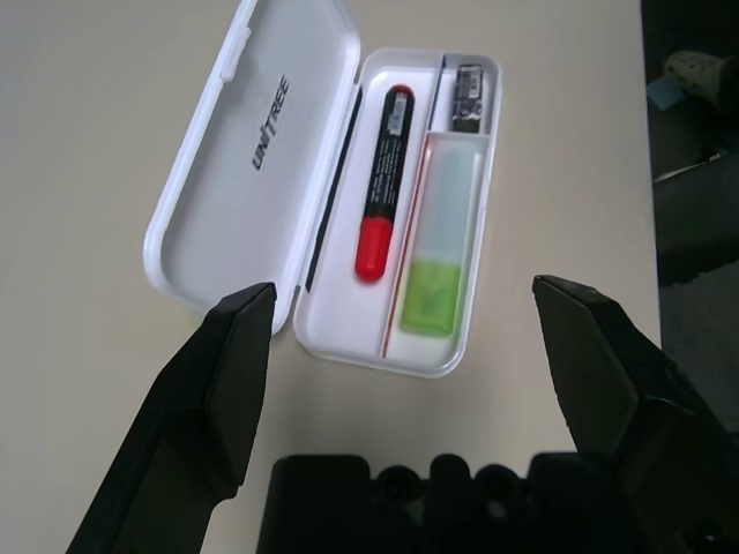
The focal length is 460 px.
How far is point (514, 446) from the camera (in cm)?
20.6
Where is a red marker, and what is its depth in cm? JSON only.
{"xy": [375, 233], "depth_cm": 24.2}
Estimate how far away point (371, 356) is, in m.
0.227
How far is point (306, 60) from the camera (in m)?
0.247
